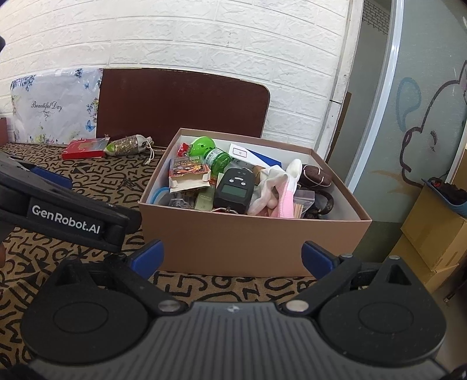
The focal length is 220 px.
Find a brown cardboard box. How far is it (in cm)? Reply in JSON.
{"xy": [251, 243], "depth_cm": 25.2}
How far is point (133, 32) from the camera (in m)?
0.458
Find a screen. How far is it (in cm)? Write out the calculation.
Position in the image: (233, 191)
Opposite edges: (222, 187), (245, 193)
Size in pixels = √((245 − 222)² + (193 − 187)²) = 24 px
True size ≈ 3.2 cm
Distance = focal length × true size / size in pixels = 220 × 3.2 / 24 = 29.3 cm
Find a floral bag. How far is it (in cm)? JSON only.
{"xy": [55, 108], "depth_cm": 50.4}
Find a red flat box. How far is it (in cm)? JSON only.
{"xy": [85, 145], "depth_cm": 51.3}
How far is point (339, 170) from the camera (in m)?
1.635
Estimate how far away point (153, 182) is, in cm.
26.6
